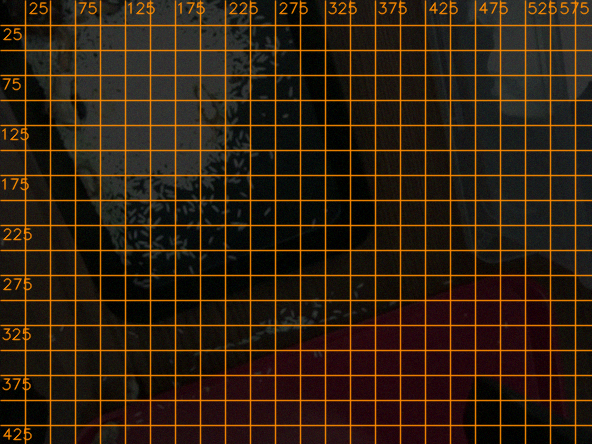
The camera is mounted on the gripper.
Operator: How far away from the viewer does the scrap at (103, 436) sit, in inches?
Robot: 13.9 in
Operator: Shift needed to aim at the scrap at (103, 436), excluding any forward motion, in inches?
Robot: left by 4.8 in, down by 8.7 in
